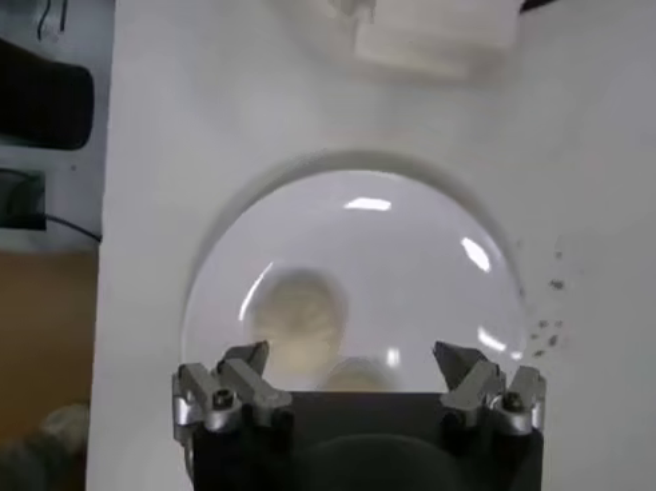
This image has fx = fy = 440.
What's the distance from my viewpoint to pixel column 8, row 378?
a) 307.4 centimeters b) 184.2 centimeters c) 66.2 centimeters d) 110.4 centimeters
d)
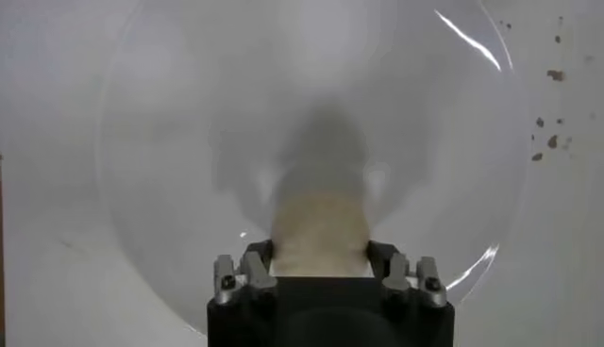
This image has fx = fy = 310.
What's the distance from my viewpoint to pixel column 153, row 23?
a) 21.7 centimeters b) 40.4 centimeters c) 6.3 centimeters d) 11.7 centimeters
a)
